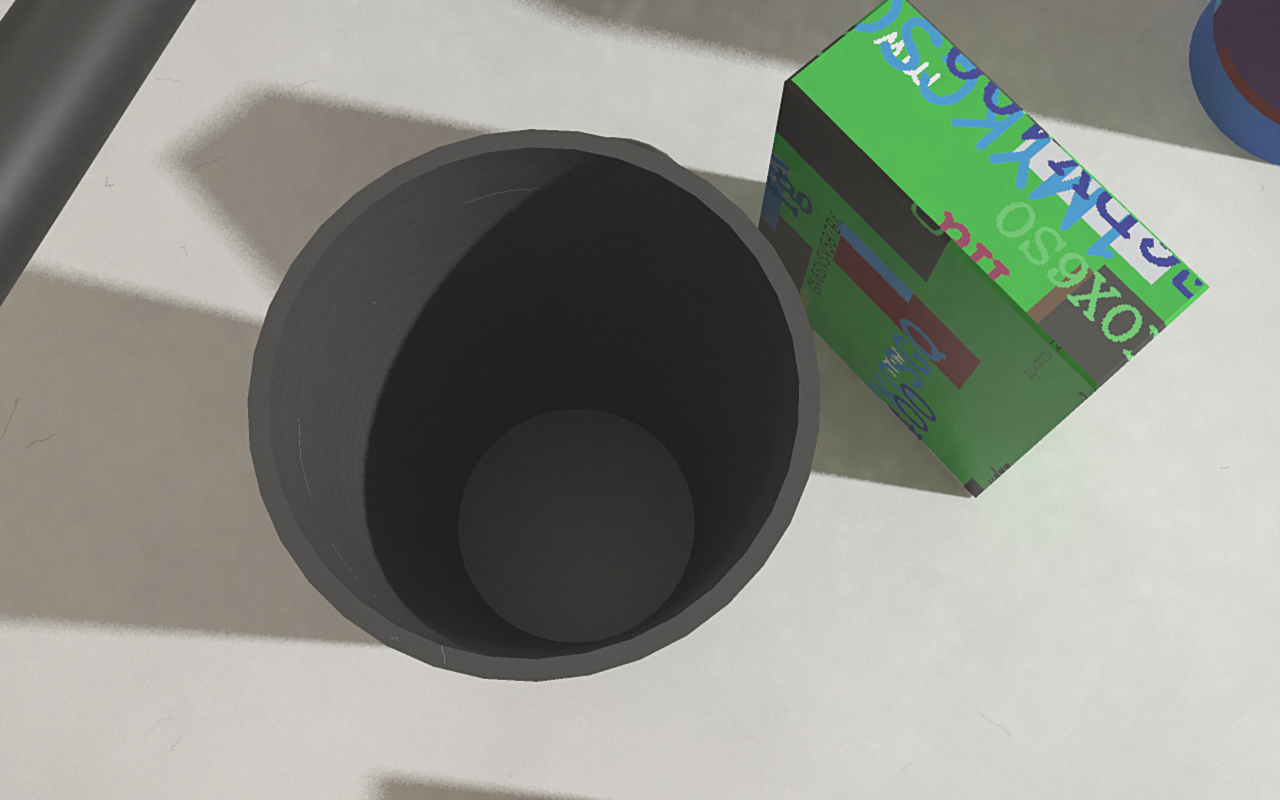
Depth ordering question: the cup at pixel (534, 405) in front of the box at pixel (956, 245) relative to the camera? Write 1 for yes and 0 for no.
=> 0
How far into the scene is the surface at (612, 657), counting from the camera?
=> 185 millimeters
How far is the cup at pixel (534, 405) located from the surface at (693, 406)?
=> 45 millimeters
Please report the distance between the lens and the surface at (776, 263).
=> 200 millimeters
